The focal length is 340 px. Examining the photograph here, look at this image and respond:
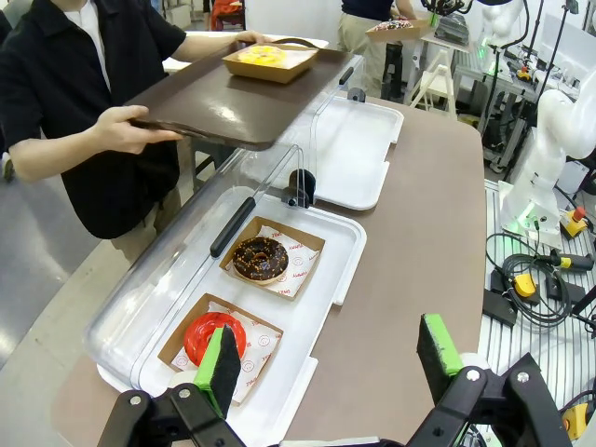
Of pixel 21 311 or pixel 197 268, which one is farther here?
pixel 21 311

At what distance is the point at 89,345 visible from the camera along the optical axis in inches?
12.25

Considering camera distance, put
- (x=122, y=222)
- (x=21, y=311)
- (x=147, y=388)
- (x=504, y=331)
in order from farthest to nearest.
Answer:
1. (x=21, y=311)
2. (x=122, y=222)
3. (x=504, y=331)
4. (x=147, y=388)

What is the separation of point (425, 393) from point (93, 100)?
30.13 inches

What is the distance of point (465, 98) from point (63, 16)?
270.0cm

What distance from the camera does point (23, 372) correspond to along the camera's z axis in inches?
45.60

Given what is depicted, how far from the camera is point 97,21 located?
0.481 metres

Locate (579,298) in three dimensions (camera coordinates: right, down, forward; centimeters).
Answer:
(77.7, 19.3, 67.9)

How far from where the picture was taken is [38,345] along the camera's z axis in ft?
4.165

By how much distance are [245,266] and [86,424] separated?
374 mm

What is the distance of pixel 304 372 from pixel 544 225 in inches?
33.45

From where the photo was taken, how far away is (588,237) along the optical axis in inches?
32.82

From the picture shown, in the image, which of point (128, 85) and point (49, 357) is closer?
point (128, 85)

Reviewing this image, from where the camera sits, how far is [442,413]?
0.281ft

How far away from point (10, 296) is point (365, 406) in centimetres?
202.9

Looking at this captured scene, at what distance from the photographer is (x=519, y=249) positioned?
0.816m

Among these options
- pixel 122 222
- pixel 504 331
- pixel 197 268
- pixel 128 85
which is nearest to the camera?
pixel 197 268

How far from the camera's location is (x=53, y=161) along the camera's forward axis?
1.493 ft

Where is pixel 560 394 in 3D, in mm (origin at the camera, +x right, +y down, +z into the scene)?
(608, 384, 538)

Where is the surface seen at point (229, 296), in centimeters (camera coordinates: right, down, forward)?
(-11.0, 11.0, 52.9)

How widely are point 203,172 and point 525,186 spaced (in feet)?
6.056

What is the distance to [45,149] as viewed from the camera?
1.463 ft

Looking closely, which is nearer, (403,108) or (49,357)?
(403,108)
